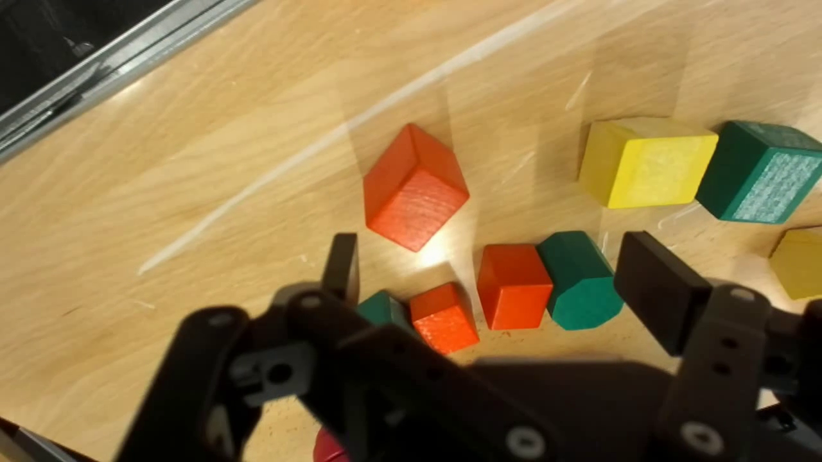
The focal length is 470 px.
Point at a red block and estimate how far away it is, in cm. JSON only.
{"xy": [415, 190], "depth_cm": 18.0}
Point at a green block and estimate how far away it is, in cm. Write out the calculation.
Location: (763, 172)
Edges: (744, 221), (782, 126)
Span in the image = √((782 - 744)² + (221 - 126)²) = 102 px
Physical span ≈ 4.7 cm
Depth = focal length × physical span / span in the image = 470 × 4.7 / 102 = 21.7 cm
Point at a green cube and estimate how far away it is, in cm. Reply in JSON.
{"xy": [381, 308], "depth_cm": 25.4}
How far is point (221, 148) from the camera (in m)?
0.202
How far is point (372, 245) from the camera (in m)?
0.244
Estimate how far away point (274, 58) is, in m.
0.181
